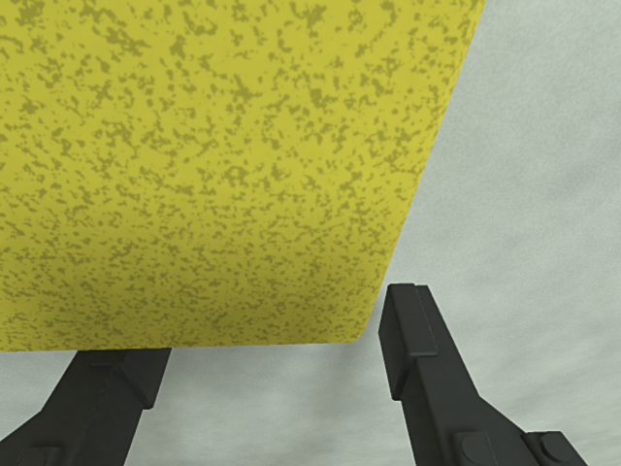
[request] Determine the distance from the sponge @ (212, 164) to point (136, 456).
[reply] about 23.7 cm
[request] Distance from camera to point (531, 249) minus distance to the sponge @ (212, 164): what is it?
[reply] about 7.6 cm
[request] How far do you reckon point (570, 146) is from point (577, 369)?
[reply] about 15.6 cm
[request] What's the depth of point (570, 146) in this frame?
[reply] about 9.1 cm
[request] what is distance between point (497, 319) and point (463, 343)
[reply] about 1.9 cm
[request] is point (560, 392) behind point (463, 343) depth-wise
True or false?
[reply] true
